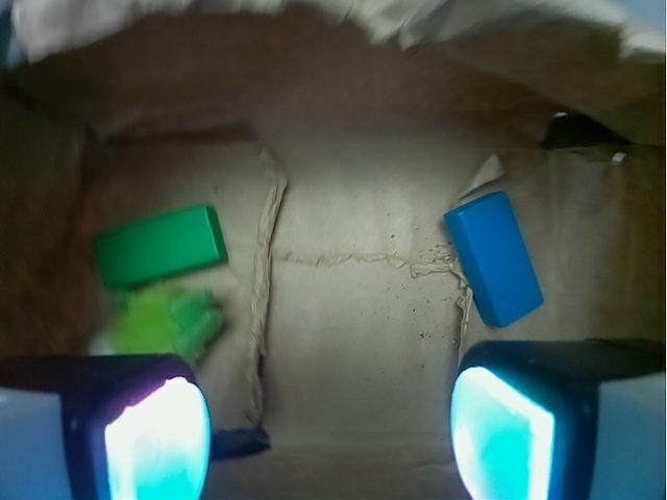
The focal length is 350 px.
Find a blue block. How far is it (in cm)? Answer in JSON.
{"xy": [492, 259], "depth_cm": 16.4}
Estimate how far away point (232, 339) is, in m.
0.181
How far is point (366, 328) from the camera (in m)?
0.184
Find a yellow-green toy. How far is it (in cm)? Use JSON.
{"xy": [168, 322], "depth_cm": 15.9}
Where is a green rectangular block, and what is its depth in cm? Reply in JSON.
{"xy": [159, 247], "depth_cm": 17.6}
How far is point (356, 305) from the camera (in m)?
0.185
